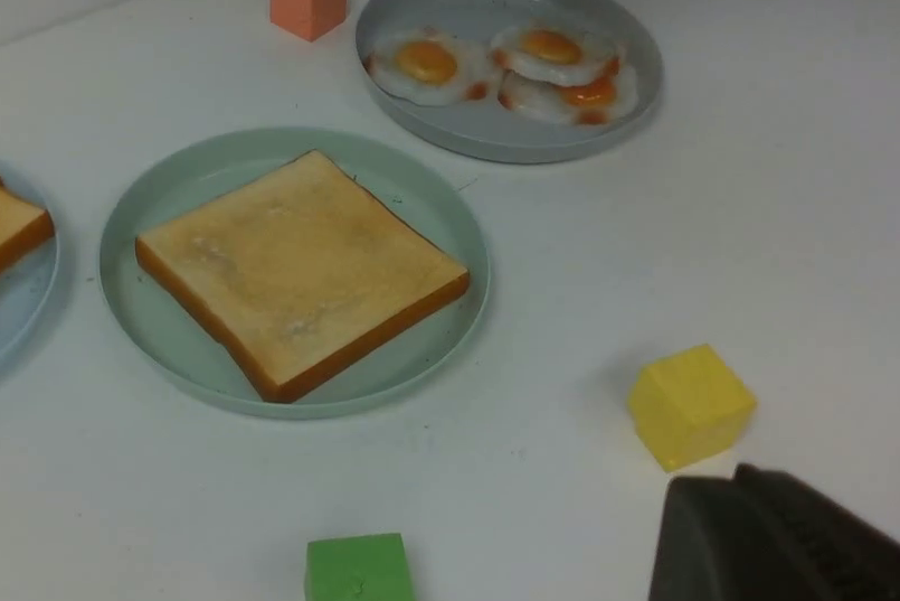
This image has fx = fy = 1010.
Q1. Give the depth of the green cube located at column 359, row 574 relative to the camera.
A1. That's 34.8 cm.

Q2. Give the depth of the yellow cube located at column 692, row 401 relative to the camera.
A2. That's 41.3 cm.

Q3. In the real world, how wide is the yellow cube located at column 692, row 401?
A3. Around 4.7 cm across.

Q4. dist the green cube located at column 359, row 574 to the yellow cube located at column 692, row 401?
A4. About 16.1 cm.

